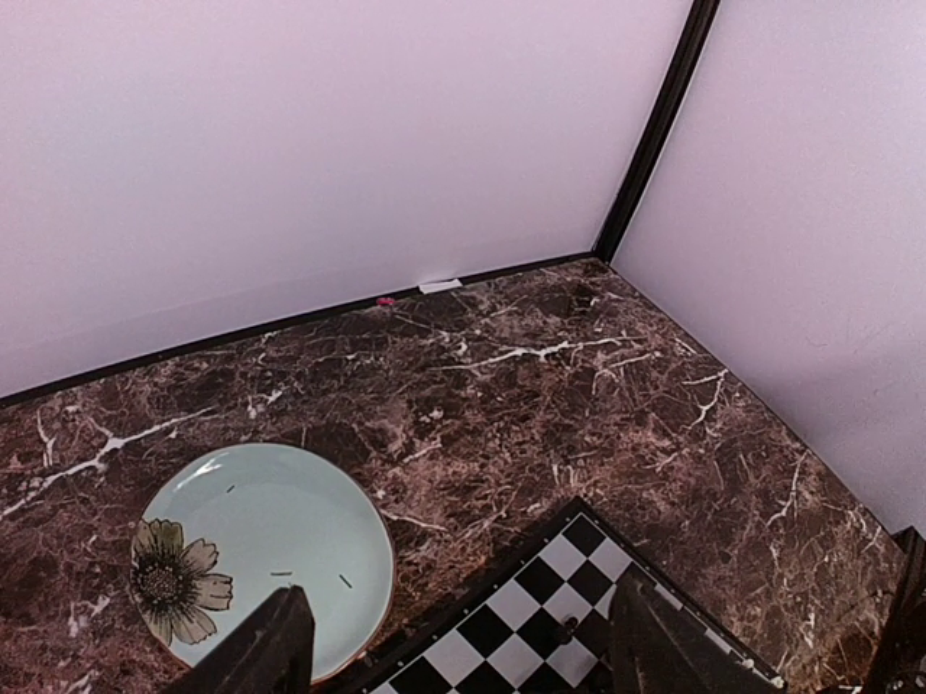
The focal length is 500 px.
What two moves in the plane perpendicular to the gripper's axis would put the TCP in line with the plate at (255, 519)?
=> 0.155 m left, 0.175 m down
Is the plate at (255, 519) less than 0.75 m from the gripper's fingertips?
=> Yes
